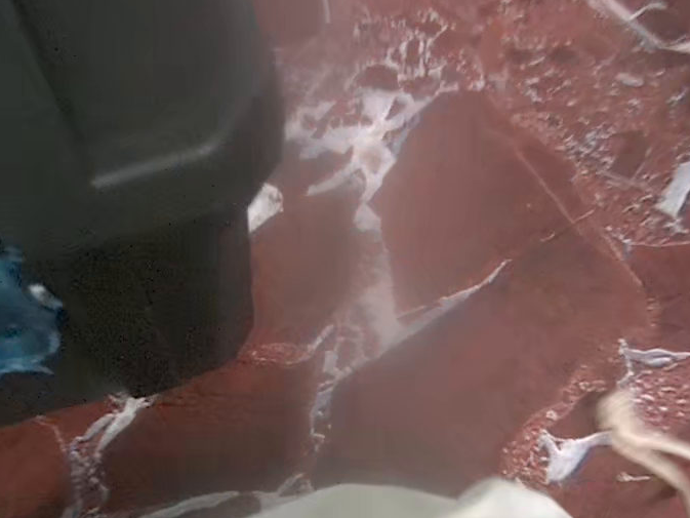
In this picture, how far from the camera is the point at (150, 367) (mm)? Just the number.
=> 201
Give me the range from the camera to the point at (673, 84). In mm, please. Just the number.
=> 302
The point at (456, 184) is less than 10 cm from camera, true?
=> no
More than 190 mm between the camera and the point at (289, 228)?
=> yes
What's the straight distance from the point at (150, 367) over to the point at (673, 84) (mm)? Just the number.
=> 235
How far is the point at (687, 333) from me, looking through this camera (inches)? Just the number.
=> 9.6
